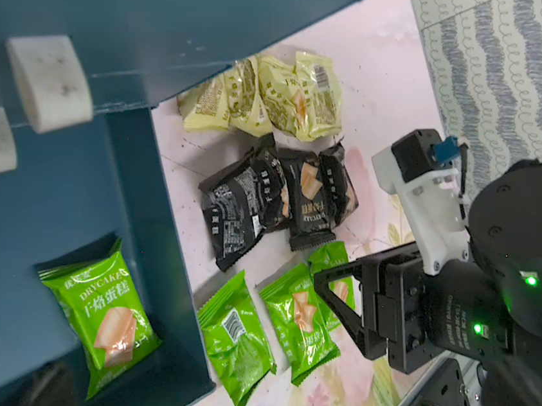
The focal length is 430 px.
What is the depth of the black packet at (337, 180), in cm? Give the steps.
Actual size ≈ 6.5 cm
Endpoints: (330, 147), (346, 216)
Apparent size = √((346 - 330)² + (216 - 147)²) = 71 px
Depth = focal length · actual size / apparent size = 430 · 6.5 / 71 = 39.4 cm
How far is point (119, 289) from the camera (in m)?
0.271
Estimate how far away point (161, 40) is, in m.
0.133
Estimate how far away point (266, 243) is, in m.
0.379
